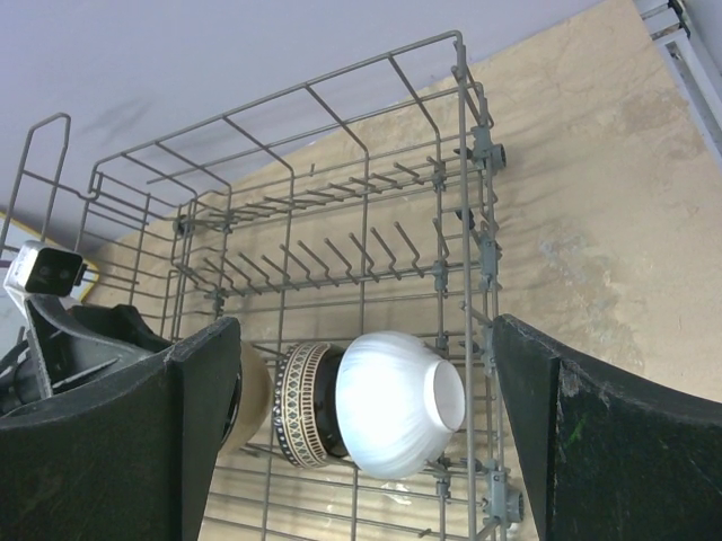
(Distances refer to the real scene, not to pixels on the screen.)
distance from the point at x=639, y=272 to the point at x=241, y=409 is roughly 36 cm
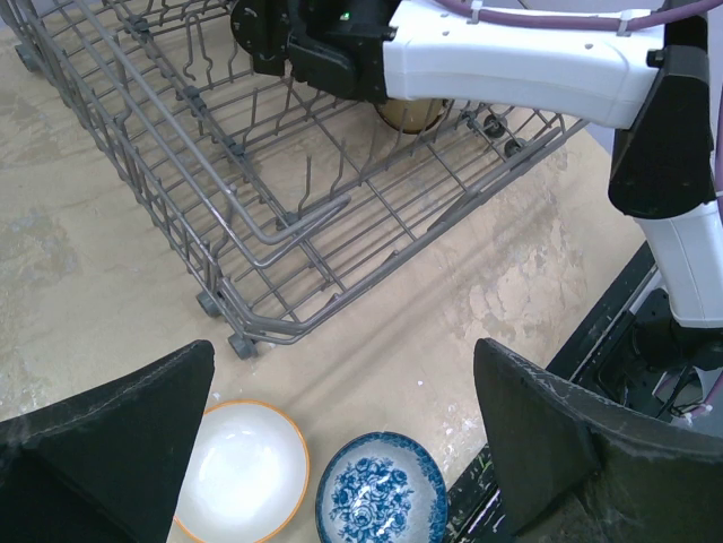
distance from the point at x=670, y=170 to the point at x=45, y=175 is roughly 56 cm
